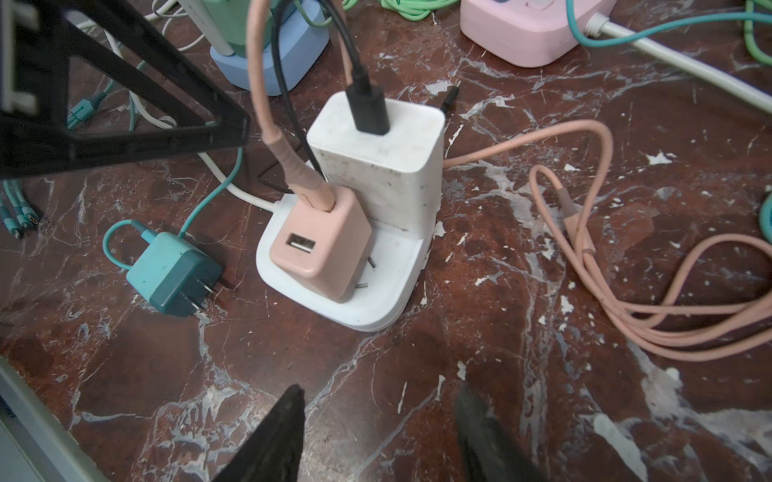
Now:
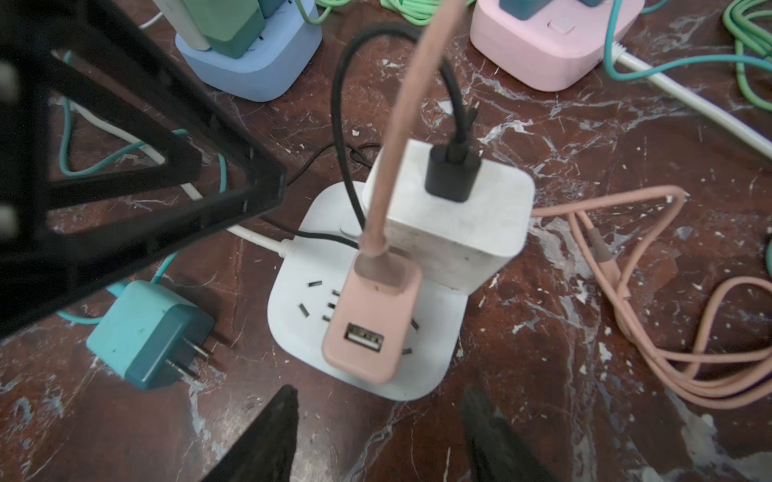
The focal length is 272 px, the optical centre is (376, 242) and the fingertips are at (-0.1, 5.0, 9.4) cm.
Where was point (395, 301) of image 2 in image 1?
[327, 216]
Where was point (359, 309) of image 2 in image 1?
[299, 223]
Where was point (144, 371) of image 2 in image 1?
[164, 298]
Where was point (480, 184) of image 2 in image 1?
[401, 121]
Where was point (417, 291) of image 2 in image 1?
[350, 215]
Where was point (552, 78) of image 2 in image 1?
[533, 53]
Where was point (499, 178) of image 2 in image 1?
[417, 115]
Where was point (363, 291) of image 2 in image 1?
[303, 209]
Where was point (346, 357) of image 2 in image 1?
[287, 257]
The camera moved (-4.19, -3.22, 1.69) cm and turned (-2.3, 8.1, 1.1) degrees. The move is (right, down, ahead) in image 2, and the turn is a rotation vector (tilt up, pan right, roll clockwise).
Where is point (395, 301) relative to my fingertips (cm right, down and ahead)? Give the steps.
Same point in image 1: (327, 216)
Lens distortion: small
With the camera's turn undone = (327, 216) rotated by (2.3, -8.1, -1.1) degrees = (285, 205)
Shift in x = 285 − 395 = -110 px
Pixels from centre = 285 − 376 = -91 px
Depth = (focal length × move right − pixels from centre × move ahead) ÷ shift = (272 × (-4.19) − (-91) × 1.69) ÷ (-110) = (-1139.68 − (-153.79)) ÷ (-110) = -985.89 ÷ (-110) = 9.0 cm
Right of the camera = (x − centre x) × depth ÷ focal length = (395 − 376) × 9.0 ÷ 272 = 0.6 cm
Down from the camera = (y − centre y) × depth ÷ focal length = (301 − 242) × 9.0 ÷ 272 = 2.0 cm
Offset = (right, down, depth) − fingertips = (0.6, 2.0, 9.0) − (-0.1, 5.0, 9.4) = (0.7, -3.0, -0.4) cm
If I closed now, would that point be between the fingertips? no
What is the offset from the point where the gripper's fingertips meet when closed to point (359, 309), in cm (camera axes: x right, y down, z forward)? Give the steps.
Same point in image 1: (299, 223)
Lens distortion: small
With the camera's turn undone = (299, 223) rotated by (2.3, -8.1, -1.1) degrees = (255, 213)
Shift in x = 255 − 359 = -104 px
Pixels from centre = 255 − 376 = -121 px
Depth = (focal length × move right − pixels from centre × move ahead) ÷ shift = (272 × (-4.19) − (-121) × 1.69) ÷ (-104) = (-1139.68 − (-204.49)) ÷ (-104) = -935.19 ÷ (-104) = 9.0 cm
Right of the camera = (x − centre x) × depth ÷ focal length = (359 − 376) × 9.0 ÷ 272 = -0.6 cm
Down from the camera = (y − centre y) × depth ÷ focal length = (309 − 242) × 9.0 ÷ 272 = 2.2 cm
Offset = (right, down, depth) − fingertips = (-0.6, 2.2, 9.0) − (-0.1, 5.0, 9.4) = (-0.5, -2.8, -0.4) cm
If I closed now, would that point be between the fingertips? no
